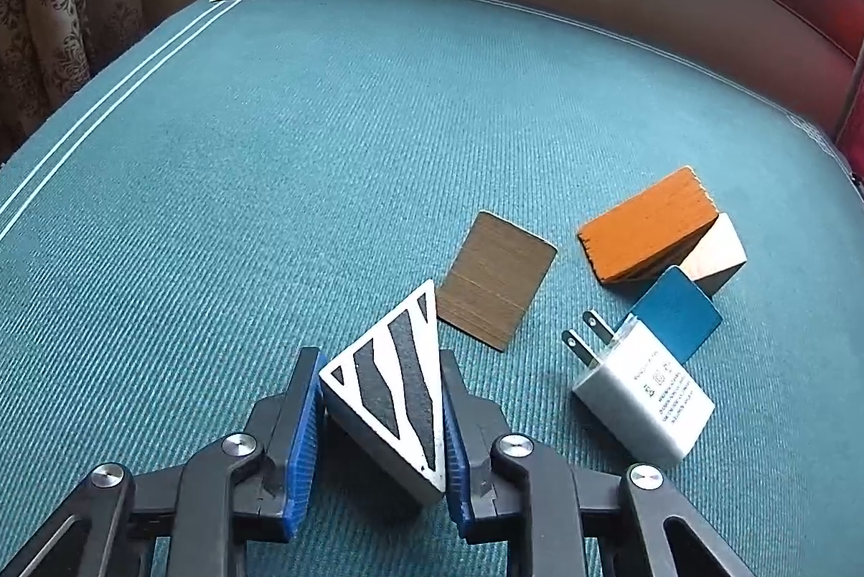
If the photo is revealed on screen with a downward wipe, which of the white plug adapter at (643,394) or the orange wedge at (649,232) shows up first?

The orange wedge.

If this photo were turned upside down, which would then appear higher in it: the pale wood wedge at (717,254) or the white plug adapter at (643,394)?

The white plug adapter.

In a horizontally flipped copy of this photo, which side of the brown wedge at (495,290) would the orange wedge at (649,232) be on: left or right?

Left.

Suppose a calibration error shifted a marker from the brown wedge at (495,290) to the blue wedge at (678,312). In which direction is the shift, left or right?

Right.

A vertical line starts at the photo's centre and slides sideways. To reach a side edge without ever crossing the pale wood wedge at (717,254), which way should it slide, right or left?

Left.

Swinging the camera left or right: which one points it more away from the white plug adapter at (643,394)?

Left.

